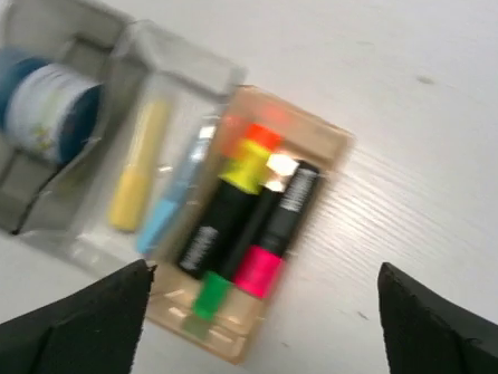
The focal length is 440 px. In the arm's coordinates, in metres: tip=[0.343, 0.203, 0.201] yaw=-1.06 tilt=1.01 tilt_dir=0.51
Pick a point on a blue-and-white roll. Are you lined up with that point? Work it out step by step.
Blue-and-white roll: pixel (40, 106)
Going straight down, the gripper lands at: (270, 276)
Offset right in the image ~ -0.148 m
Offset up in the image ~ 0.106 m
Image right, in the arm's axes = (cos(yaw), sin(yaw)) = (cos(-1.06), sin(-1.06)) = (0.489, -0.872)
Image up, in the arm's axes = (-sin(yaw), cos(yaw)) = (0.872, 0.489)
Move = offset right * image right + offset up * image up = -0.148 * (0.489, -0.872) + 0.106 * (0.872, 0.489) = (0.020, 0.181) m
Goal = tip + move = (0.343, 0.203) + (0.020, 0.181) = (0.363, 0.384) m
Length of the move = sqrt(0.020**2 + 0.181**2) = 0.182 m
Lined up (within 0.02 m)? 0.182 >= 0.02, so no
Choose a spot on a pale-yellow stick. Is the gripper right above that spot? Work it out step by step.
Pale-yellow stick: pixel (137, 168)
Going straight down, the gripper lands at: (270, 276)
Offset right in the image ~ -0.104 m
Offset up in the image ~ 0.082 m
Image right, in the arm's axes = (cos(yaw), sin(yaw)) = (cos(-1.06), sin(-1.06)) = (0.489, -0.872)
Image up, in the arm's axes = (-sin(yaw), cos(yaw)) = (0.872, 0.489)
Move = offset right * image right + offset up * image up = -0.104 * (0.489, -0.872) + 0.082 * (0.872, 0.489) = (0.021, 0.131) m
Goal = tip + move = (0.343, 0.203) + (0.021, 0.131) = (0.364, 0.334) m
Length of the move = sqrt(0.021**2 + 0.131**2) = 0.133 m
Lined up (within 0.02 m)? 0.133 >= 0.02, so no
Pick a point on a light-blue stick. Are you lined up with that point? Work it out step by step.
Light-blue stick: pixel (171, 202)
Going straight down, the gripper lands at: (270, 276)
Offset right in the image ~ -0.074 m
Offset up in the image ~ 0.053 m
Image right, in the arm's axes = (cos(yaw), sin(yaw)) = (cos(-1.06), sin(-1.06)) = (0.489, -0.872)
Image up, in the arm's axes = (-sin(yaw), cos(yaw)) = (0.872, 0.489)
Move = offset right * image right + offset up * image up = -0.074 * (0.489, -0.872) + 0.053 * (0.872, 0.489) = (0.010, 0.090) m
Goal = tip + move = (0.343, 0.203) + (0.010, 0.090) = (0.353, 0.293) m
Length of the move = sqrt(0.010**2 + 0.090**2) = 0.091 m
Lined up (within 0.02 m)? 0.091 >= 0.02, so no
